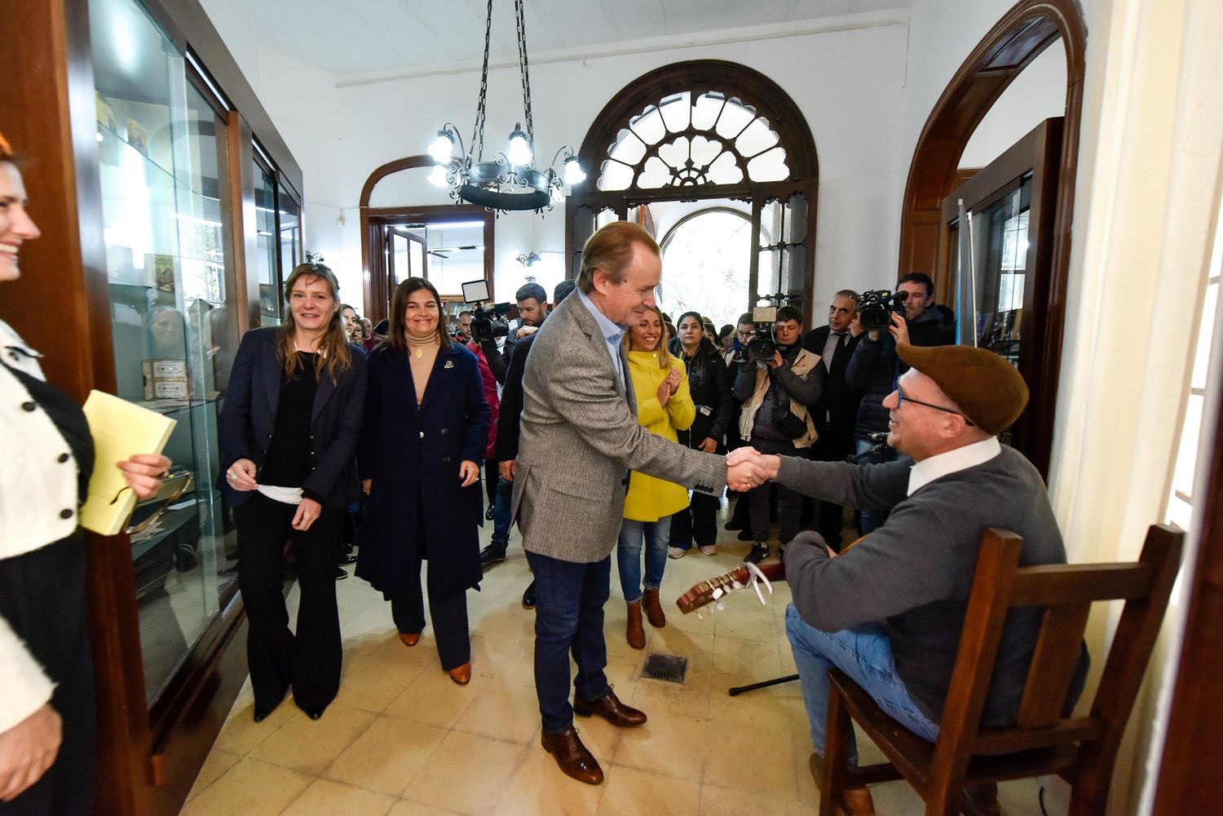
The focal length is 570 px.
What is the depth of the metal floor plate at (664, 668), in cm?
213.7
